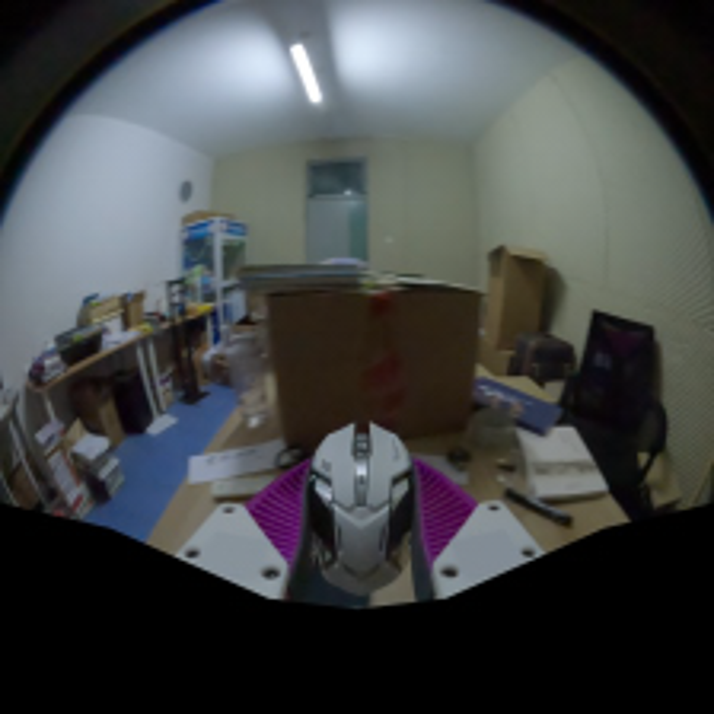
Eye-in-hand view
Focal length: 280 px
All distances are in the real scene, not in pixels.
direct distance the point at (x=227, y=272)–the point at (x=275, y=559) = 3.70 m.
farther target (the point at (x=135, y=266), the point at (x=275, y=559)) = The point at (x=135, y=266).
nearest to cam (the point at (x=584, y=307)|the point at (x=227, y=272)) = The point at (x=584, y=307).
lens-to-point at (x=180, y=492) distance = 0.39 m.
